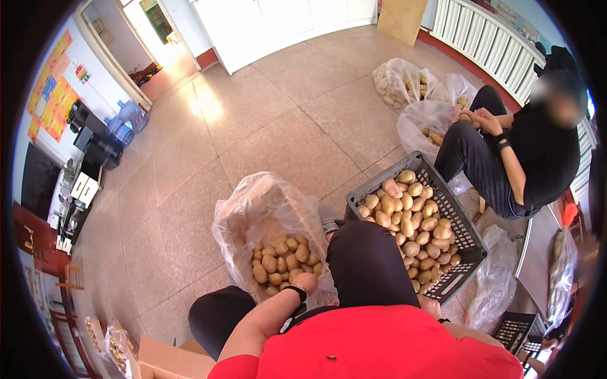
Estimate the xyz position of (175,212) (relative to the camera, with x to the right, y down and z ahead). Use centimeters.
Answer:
(-80.3, 11.6, 97.7)

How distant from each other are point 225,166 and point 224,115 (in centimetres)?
44.8

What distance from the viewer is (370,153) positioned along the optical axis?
3.107 ft

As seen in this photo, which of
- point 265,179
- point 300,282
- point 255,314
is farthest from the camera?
point 265,179

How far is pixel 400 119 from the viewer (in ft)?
2.93

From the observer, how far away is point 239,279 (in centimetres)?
62.0

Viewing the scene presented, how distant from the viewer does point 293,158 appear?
98.9cm

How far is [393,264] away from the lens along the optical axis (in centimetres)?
34.3

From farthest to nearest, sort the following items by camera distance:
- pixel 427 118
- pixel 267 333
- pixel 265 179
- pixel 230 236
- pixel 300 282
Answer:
pixel 427 118, pixel 265 179, pixel 230 236, pixel 300 282, pixel 267 333

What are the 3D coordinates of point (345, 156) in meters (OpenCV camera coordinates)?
(0.188, -0.189, 0.961)

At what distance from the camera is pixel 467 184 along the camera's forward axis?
693mm

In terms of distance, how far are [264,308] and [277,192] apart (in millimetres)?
436

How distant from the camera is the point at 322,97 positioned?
1.12m

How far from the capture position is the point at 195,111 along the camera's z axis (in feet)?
4.12

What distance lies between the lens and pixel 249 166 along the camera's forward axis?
1.01 metres

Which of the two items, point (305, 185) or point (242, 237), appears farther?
point (305, 185)

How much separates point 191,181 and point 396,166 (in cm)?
109.4

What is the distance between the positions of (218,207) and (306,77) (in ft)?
3.55

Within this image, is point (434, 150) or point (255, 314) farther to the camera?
point (434, 150)

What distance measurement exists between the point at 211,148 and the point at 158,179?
517 millimetres

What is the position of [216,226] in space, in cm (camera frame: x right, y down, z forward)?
(-34.9, 12.5, 67.6)

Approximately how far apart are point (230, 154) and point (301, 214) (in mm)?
642

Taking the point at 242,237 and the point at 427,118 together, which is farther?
the point at 427,118
